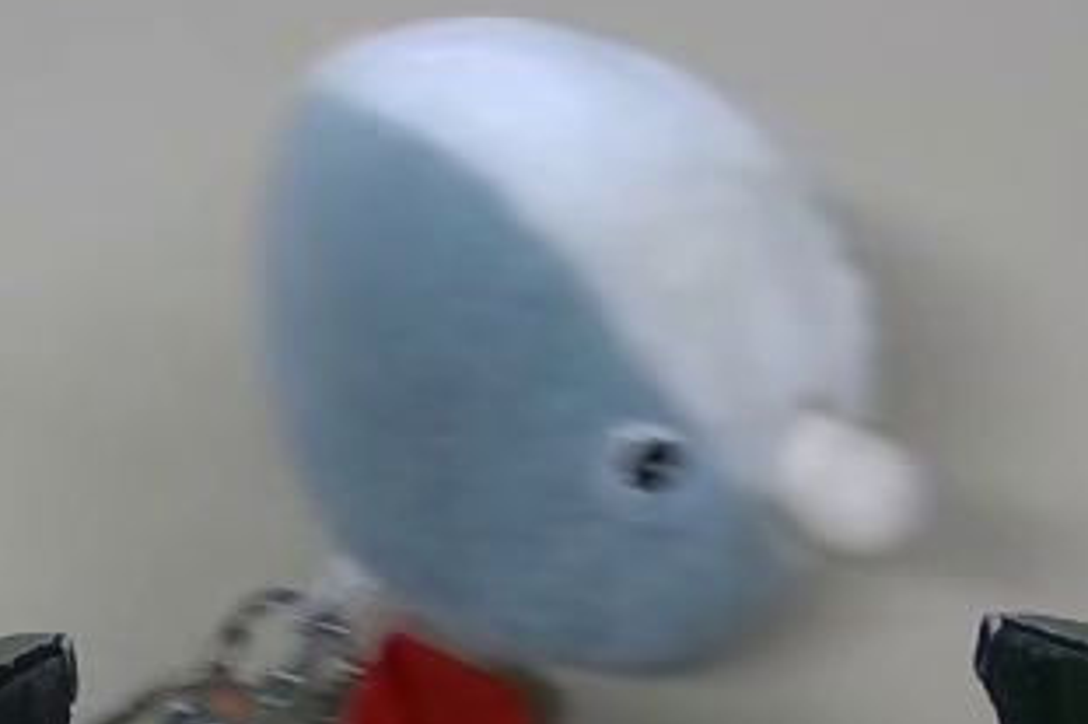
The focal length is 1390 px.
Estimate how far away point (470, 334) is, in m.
0.15
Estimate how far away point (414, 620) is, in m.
0.18
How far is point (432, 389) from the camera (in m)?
0.16
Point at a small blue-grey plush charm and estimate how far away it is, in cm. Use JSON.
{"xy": [575, 330], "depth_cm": 15.0}
